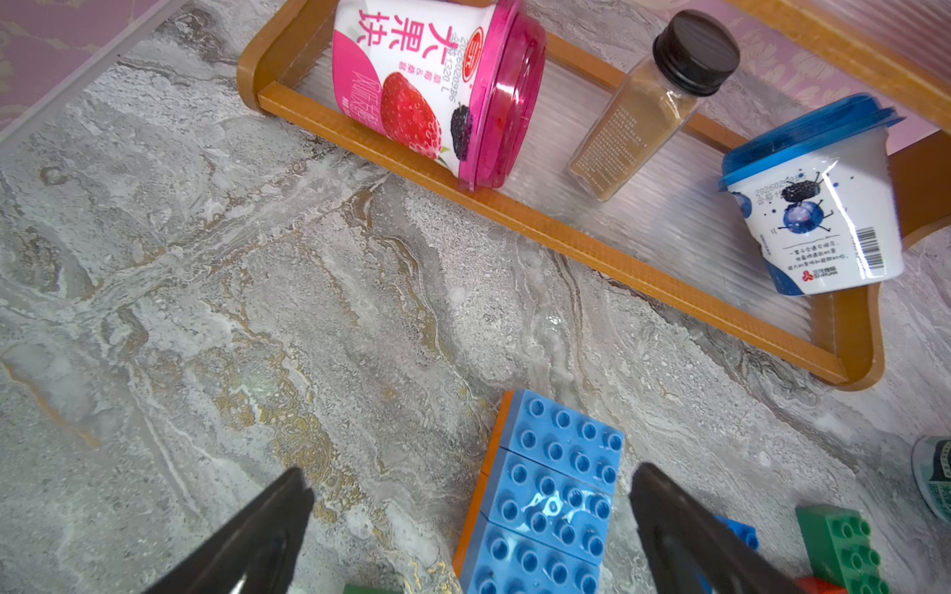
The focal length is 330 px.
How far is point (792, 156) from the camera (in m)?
0.23
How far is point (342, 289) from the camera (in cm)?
21.7
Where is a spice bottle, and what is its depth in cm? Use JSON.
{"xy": [691, 60], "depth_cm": 16.7}
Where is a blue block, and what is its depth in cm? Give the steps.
Pixel: (550, 434)
Edge pixels: (508, 416), (619, 463)
Size in pixels = sqrt((619 - 508)^2 + (463 - 416)^2) = 121 px
Physical size: about 6.6 cm
Depth = focal length * physical size / size in pixels = 330 * 6.6 / 121 = 18.0 cm
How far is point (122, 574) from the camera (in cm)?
15.8
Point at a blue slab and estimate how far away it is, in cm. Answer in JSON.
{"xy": [510, 564], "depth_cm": 16.0}
